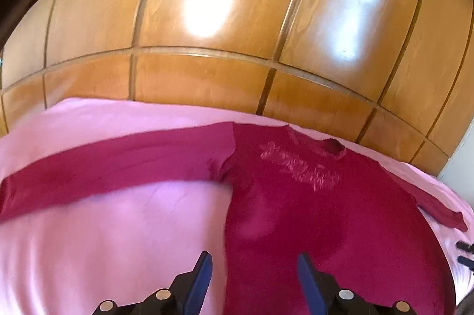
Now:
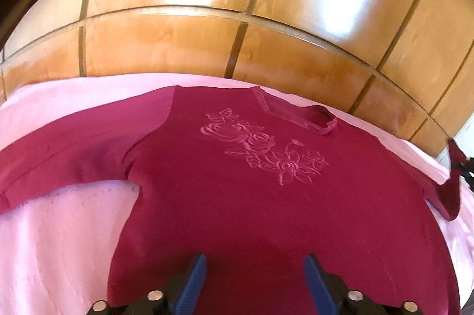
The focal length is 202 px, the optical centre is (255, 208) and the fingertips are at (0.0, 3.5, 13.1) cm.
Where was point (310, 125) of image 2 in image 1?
[327, 154]
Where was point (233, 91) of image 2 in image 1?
[272, 128]
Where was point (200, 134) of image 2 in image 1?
[261, 159]
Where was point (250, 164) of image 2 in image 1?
[295, 179]
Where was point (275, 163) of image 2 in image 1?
[310, 179]
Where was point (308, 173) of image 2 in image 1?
[331, 186]
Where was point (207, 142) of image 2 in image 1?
[267, 164]
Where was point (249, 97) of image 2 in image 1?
[284, 133]
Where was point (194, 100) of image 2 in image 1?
[247, 134]
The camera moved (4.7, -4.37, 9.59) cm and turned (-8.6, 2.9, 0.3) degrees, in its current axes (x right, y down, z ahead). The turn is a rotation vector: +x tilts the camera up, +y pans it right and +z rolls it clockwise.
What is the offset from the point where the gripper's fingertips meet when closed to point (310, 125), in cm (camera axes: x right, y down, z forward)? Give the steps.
Same point in image 1: (327, 154)
Lens distortion: too large to triangulate
Estimated depth ≈ 25.8 cm
Right of the camera ≈ 7.6 cm
Down from the camera ≈ -11.6 cm
Offset = (right, down, depth) − fingertips = (7.6, -11.6, 25.8) − (0.0, 3.5, 13.1) = (7.6, -15.1, 12.7) cm
Is that point where the fingertips would close? no
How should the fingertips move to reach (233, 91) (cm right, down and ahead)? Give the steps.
Same point in image 1: (272, 128)
Lens distortion: too large to triangulate
Estimated depth ≈ 25.9 cm
Right of the camera ≈ -3.2 cm
Down from the camera ≈ -17.1 cm
Offset = (right, down, depth) − fingertips = (-3.2, -17.1, 25.9) − (0.0, 3.5, 13.1) = (-3.2, -20.6, 12.8) cm
Is that point where the fingertips would close? no
